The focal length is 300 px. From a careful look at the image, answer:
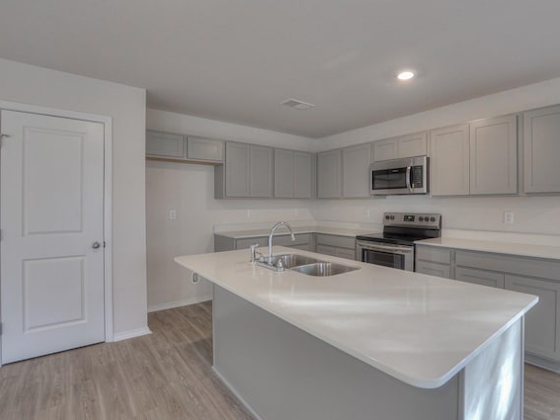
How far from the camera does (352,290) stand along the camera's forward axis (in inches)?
61.4

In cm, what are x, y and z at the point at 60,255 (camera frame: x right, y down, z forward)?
(-192, 40, 275)

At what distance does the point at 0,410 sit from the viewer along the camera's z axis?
6.61 ft

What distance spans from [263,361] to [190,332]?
1612 mm

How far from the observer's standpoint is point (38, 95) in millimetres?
2630

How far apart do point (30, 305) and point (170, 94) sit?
230cm

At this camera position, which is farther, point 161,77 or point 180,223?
point 180,223

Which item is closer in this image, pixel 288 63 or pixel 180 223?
pixel 288 63

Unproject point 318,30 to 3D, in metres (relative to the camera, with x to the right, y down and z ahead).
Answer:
(0.26, -1.18, 1.99)

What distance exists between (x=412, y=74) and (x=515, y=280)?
76.5 inches

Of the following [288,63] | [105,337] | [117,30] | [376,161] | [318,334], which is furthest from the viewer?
[376,161]

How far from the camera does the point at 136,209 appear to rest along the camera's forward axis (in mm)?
3083

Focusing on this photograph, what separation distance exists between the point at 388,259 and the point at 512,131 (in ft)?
5.59

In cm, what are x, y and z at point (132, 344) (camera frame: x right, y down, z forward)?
(-137, 126, 291)

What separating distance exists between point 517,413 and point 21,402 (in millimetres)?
2973

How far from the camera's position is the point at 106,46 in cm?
227

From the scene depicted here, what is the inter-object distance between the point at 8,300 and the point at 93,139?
4.91 feet

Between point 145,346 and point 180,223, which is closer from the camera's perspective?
point 145,346

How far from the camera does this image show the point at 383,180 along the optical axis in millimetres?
3855

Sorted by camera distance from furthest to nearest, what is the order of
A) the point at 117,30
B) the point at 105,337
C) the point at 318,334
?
the point at 105,337 → the point at 117,30 → the point at 318,334

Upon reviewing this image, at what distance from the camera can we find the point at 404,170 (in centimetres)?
359

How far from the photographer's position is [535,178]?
258 cm

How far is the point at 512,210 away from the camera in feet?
9.71
